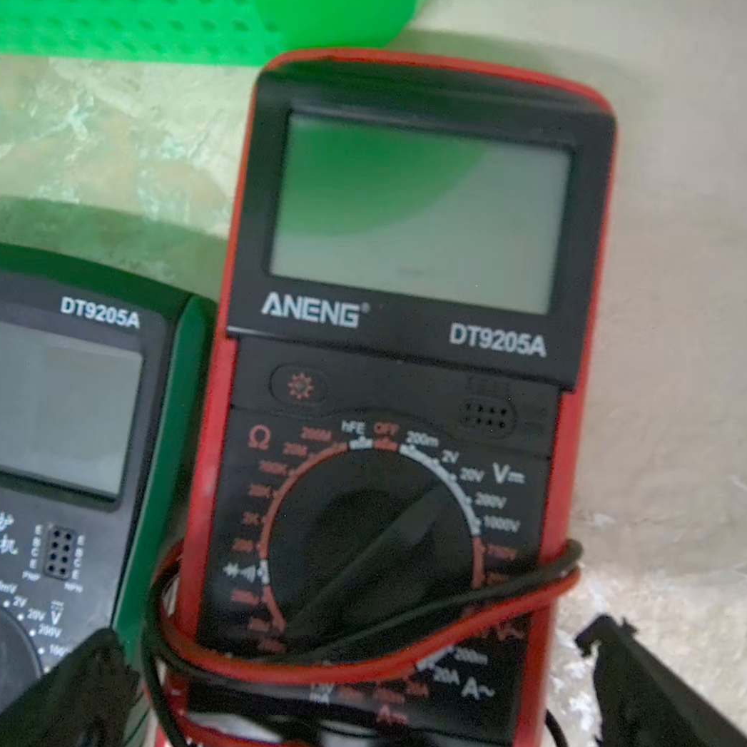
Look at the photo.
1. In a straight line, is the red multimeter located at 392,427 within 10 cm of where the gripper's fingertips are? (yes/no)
yes
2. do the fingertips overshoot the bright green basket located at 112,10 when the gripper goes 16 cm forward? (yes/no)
yes
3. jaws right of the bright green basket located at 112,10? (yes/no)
yes
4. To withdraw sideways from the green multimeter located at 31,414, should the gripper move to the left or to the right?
right
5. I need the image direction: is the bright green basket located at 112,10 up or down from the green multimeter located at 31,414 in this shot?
up
